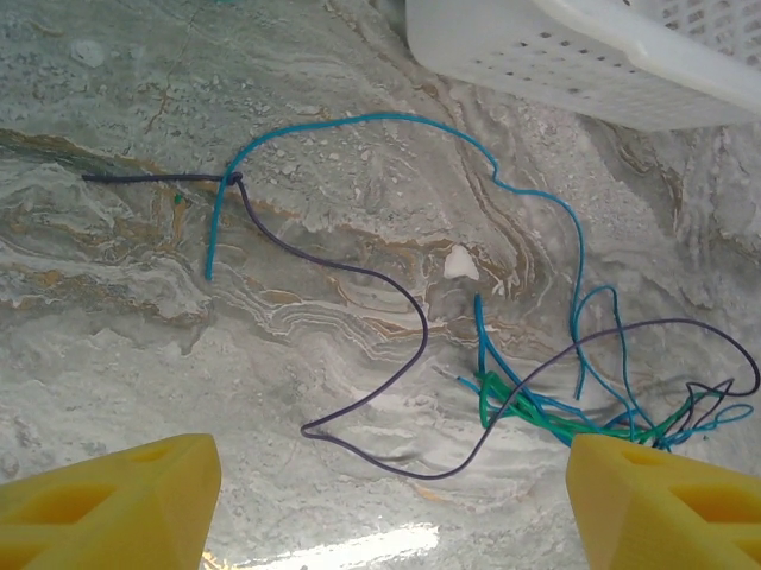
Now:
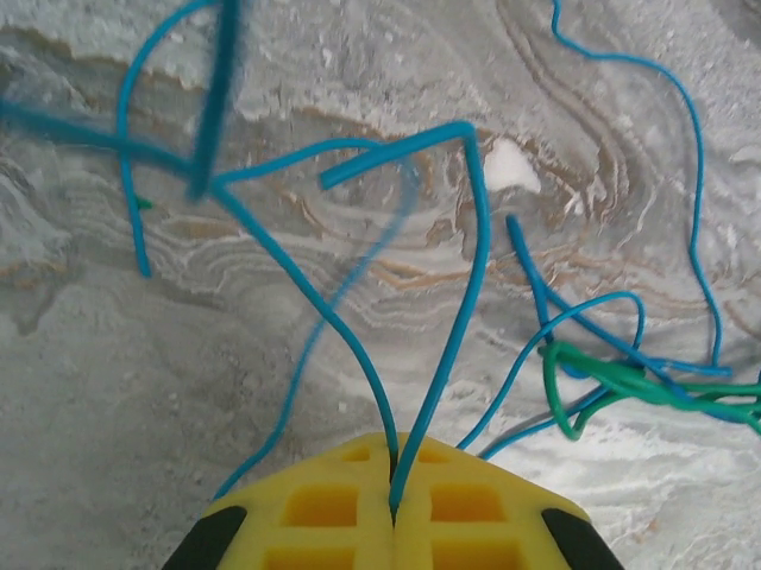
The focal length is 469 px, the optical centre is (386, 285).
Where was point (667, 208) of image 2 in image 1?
[558, 292]
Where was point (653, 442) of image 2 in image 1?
[534, 441]
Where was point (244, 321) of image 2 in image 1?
[300, 352]
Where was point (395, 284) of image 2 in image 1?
[386, 334]
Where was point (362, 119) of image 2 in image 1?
[375, 232]
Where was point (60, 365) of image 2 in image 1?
[201, 372]
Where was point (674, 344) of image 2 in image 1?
[555, 380]
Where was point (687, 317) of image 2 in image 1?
[564, 363]
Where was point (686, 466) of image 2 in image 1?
[554, 457]
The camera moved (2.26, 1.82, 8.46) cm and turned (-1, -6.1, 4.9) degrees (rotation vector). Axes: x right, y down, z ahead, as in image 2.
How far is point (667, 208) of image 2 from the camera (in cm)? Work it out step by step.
In image 1: (558, 292)
Lens distortion: small
Without the rotation = (558, 292) rotated by (1, 6.1, -4.9) degrees = (617, 266)
Shift in y = 266 - 208 = 58 px
Pixels from centre = 266 - 285 = -19 px
Depth = (focal length * move down - pixels from centre * move ahead) / shift = (469 * 1.82 - (-19) * 8.46) / 58 = (853.58 - (-160.74)) / 58 = 1014.32 / 58 = 17.5 cm
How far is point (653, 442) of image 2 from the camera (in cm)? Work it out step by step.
In image 1: (534, 441)
Lens distortion: small
Without the rotation = (534, 441) rotated by (1, 6.1, -4.9) degrees = (603, 422)
Shift in x = 603 - 653 = -50 px
Pixels from centre = 603 - 386 = 217 px
Depth = (focal length * move right - pixels from centre * move ahead) / shift = (469 * 2.26 - 217 * 8.46) / (-50) = (1059.94 - 1835.82) / (-50) = -775.88 / (-50) = 15.5 cm
